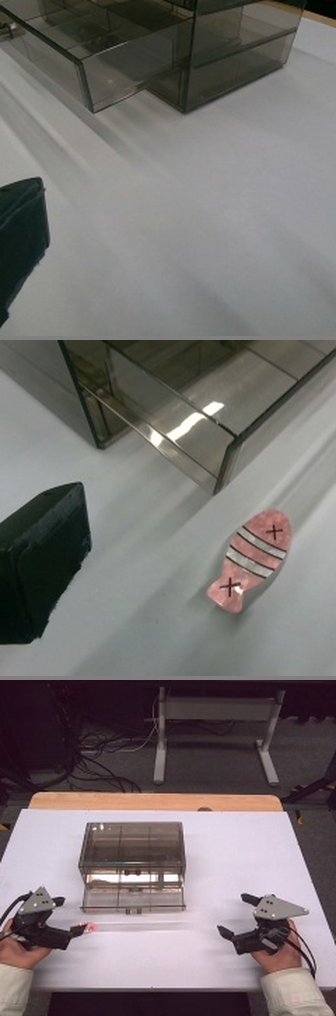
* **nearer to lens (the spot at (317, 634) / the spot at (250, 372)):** The spot at (317, 634).
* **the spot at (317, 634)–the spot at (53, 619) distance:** 10.3 cm.
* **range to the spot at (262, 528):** 13.2 cm.
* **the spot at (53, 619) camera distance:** 12.3 cm.
